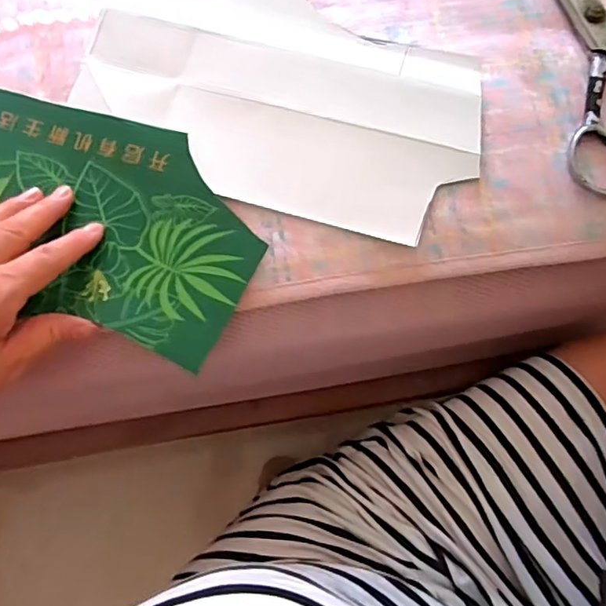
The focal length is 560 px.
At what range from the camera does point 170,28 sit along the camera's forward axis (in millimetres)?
396

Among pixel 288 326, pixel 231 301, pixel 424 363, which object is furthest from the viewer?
pixel 424 363

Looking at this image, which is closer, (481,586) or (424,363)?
(481,586)

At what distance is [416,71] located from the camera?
0.379 m

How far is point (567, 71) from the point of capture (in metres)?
0.377

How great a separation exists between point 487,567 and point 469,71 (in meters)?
0.339

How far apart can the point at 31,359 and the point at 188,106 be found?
19.3 cm

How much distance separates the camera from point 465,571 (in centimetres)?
38.4

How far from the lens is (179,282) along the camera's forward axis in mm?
358

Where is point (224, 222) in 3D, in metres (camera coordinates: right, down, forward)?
(-0.051, -0.053, 0.364)

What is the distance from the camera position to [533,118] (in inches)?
14.61

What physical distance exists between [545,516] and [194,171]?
332 mm

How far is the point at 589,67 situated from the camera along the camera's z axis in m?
0.376

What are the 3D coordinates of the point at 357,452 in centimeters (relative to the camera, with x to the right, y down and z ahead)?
(4.4, 12.0, 45.8)

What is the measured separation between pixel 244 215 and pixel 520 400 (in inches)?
9.31

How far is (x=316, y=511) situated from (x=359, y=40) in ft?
1.132

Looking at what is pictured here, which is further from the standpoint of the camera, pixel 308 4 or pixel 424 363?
pixel 424 363

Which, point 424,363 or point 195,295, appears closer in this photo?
point 195,295

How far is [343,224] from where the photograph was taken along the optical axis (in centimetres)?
35.9

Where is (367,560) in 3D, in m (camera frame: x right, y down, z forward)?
(0.045, 0.178, 0.397)

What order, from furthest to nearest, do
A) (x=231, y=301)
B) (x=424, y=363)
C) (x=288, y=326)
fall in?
(x=424, y=363)
(x=288, y=326)
(x=231, y=301)

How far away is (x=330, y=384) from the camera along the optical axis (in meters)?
0.499

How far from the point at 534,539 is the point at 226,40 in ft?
1.338
